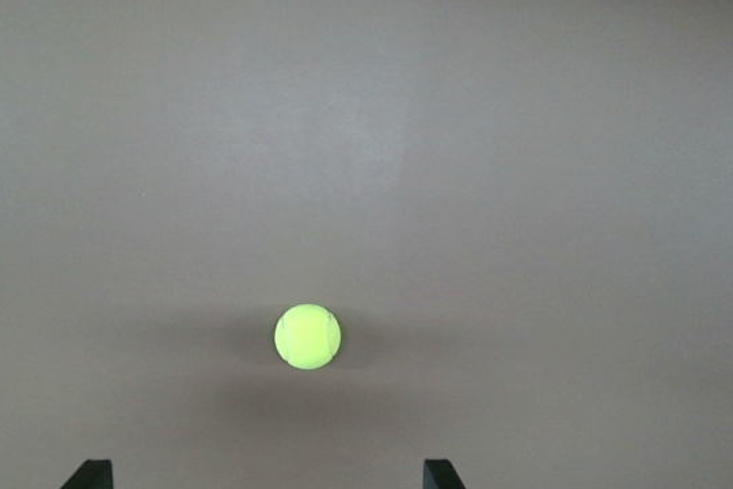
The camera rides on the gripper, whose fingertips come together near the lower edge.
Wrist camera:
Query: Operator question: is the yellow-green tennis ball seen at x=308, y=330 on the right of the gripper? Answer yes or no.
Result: yes
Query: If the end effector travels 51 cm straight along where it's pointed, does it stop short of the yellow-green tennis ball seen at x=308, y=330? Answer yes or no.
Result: no
